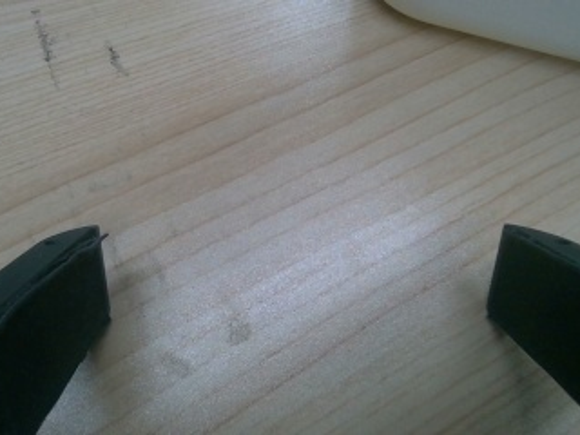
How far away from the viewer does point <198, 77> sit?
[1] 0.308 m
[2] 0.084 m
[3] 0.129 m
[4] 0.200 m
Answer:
3
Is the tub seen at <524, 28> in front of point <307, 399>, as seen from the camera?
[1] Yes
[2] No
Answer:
2
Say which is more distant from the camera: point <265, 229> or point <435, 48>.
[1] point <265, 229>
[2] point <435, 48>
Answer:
2
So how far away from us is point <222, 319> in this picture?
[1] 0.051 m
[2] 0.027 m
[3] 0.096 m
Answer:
3
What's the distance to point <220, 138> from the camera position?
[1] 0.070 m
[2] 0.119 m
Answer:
2
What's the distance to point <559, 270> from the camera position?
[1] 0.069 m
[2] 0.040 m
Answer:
1
